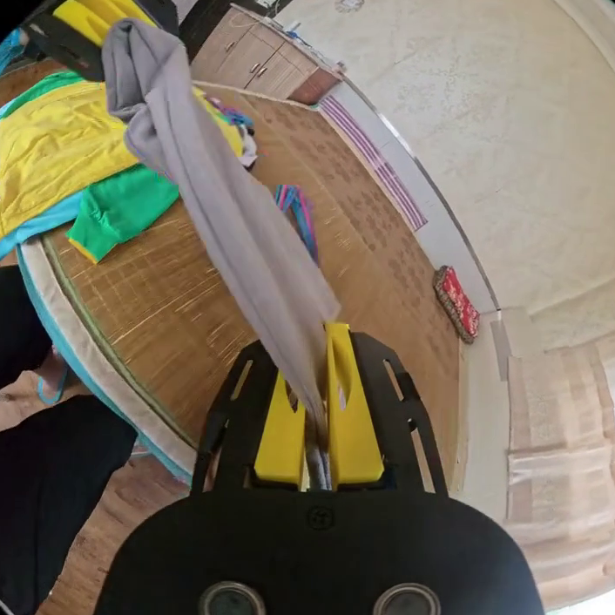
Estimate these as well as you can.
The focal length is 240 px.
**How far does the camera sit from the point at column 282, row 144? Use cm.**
117.2 cm

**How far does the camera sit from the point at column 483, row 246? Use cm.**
197.5 cm

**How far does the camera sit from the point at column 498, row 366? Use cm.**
161.9 cm

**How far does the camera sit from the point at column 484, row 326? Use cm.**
210.7 cm

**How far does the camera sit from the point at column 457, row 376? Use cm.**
157.2 cm

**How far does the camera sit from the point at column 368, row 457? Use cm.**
5.9 cm

